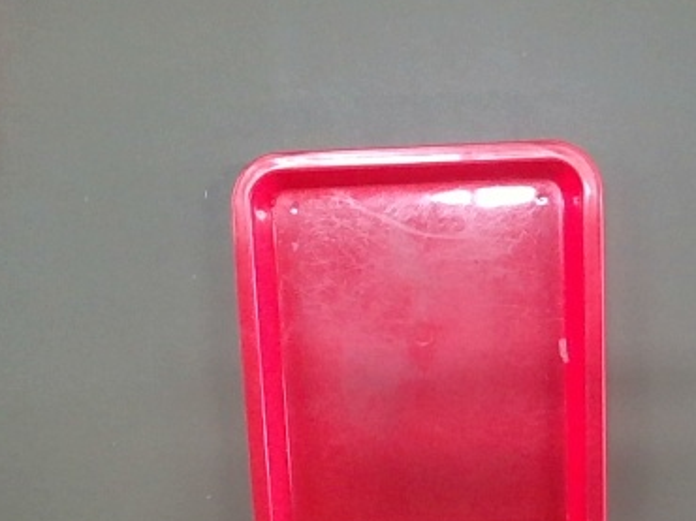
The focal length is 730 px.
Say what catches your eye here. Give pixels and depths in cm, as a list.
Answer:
- shallow red tray (256, 448): 55.2 cm

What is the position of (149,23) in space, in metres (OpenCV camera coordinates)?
(-0.146, -0.176, 0.585)

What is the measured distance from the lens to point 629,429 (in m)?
0.536

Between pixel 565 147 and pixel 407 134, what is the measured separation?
0.118 metres

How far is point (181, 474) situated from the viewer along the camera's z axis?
23.17 inches

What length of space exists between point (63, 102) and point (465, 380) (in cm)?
37.4

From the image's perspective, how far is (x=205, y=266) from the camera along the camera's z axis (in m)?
0.582

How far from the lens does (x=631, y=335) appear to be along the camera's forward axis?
535mm

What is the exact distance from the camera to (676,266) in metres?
0.529

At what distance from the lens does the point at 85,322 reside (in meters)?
0.597

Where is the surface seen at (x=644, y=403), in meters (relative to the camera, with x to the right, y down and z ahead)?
(0.229, 0.110, 0.534)

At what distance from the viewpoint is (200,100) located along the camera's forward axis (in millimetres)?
580

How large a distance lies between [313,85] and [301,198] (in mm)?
84

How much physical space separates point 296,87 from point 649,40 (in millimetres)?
264

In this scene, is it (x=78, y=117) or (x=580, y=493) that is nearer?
(x=580, y=493)

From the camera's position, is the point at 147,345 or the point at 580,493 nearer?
the point at 580,493

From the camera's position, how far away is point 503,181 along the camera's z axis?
54.4 centimetres
